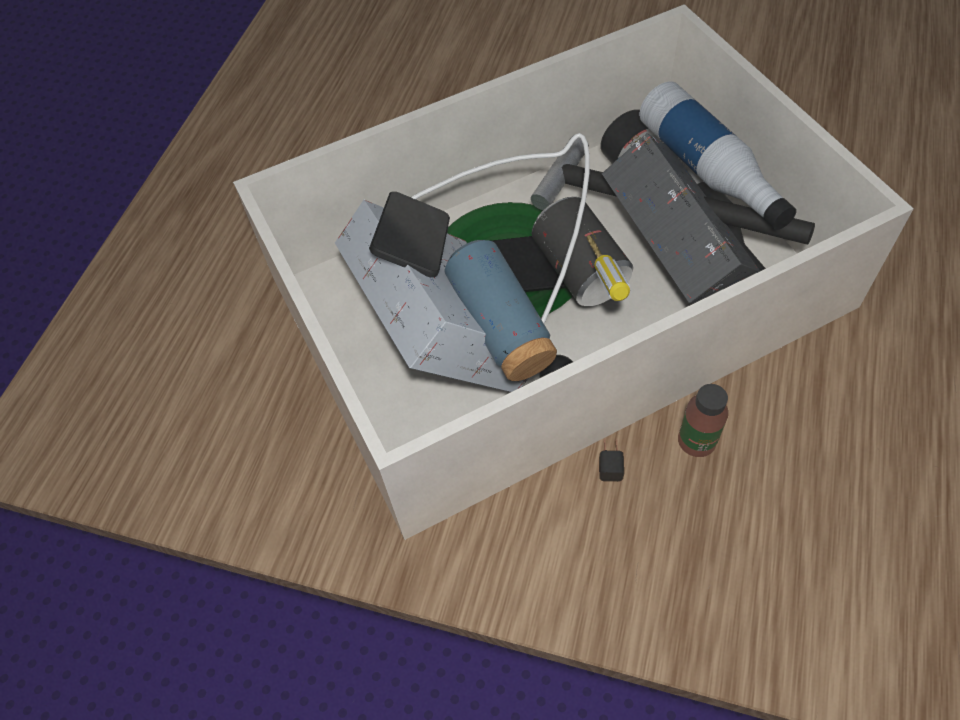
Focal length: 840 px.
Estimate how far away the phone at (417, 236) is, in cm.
86.4
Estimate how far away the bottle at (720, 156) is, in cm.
88.7
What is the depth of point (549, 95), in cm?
105.0
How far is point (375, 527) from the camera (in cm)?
88.6
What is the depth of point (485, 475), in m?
0.85
